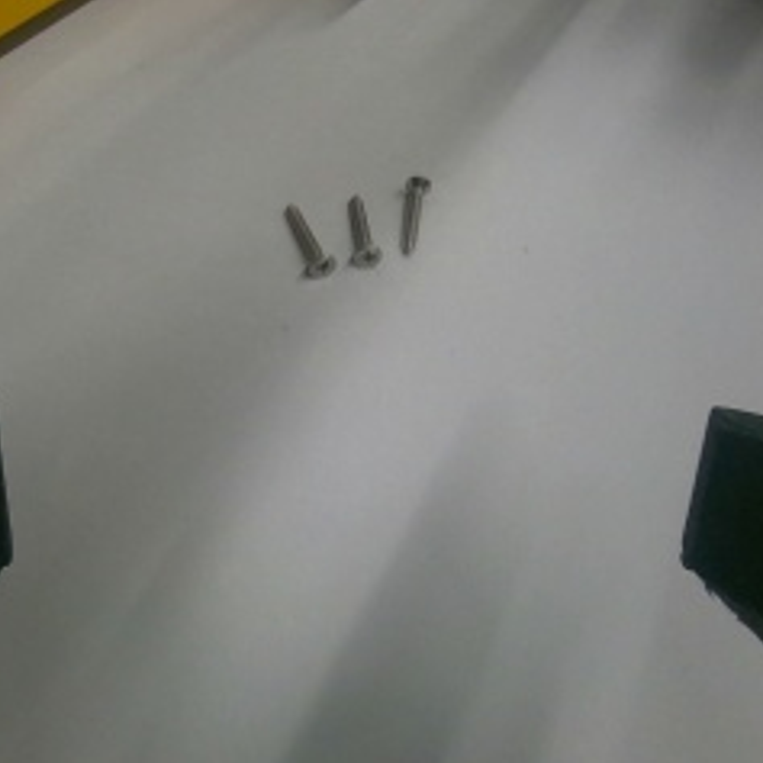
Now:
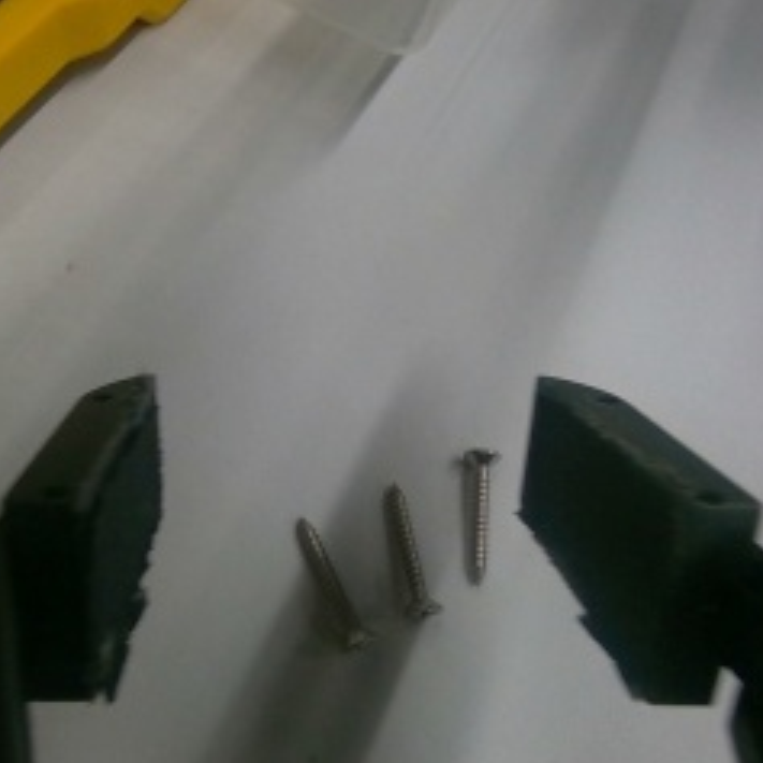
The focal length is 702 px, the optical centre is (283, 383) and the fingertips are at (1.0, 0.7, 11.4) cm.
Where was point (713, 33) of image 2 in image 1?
out of view
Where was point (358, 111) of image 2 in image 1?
[350, 6]
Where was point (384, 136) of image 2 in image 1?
[368, 20]
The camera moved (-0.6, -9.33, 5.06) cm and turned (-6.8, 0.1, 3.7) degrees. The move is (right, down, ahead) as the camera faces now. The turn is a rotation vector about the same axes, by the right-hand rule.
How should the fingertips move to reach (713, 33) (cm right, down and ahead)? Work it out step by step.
Same point in image 1: out of view, so can't triangulate
Depth by eye ≈ 20.9 cm
Right of the camera ≈ 12.9 cm
Down from the camera ≈ -10.6 cm
Offset = (right, down, depth) − fingertips = (12.9, -10.6, 20.9) − (1.0, 0.7, 11.4) = (11.9, -11.3, 9.5) cm
Would closing now pinch that exact spot? no
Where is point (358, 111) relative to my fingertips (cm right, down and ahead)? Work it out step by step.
Same point in image 1: (350, 6)
Lens distortion: small
Without the rotation = (350, 6) rotated by (6.8, -0.1, -3.7) degrees = (325, -113)
Shift in y = -113 − 111 = -224 px
Pixels from centre = -113 − 383 = -496 px
Depth = (focal length × move down − pixels from centre × move ahead) / shift = (702 × (-9.33) − (-496) × 5.06) / (-224) = (-6549.66 − (-2509.76)) / (-224) = -4039.9 / (-224) = 18.0 cm
Right of the camera = (x − centre x) × depth / focal length = (358 − 283) × 18.0 / 702 = 1.9 cm
Down from the camera = (y − centre y) × depth / focal length = (111 − 383) × 18.0 / 702 = -7.0 cm
Offset = (right, down, depth) − fingertips = (1.9, -7.0, 18.0) − (1.0, 0.7, 11.4) = (0.9, -7.7, 6.6) cm
Would closing now pinch that exact spot? no
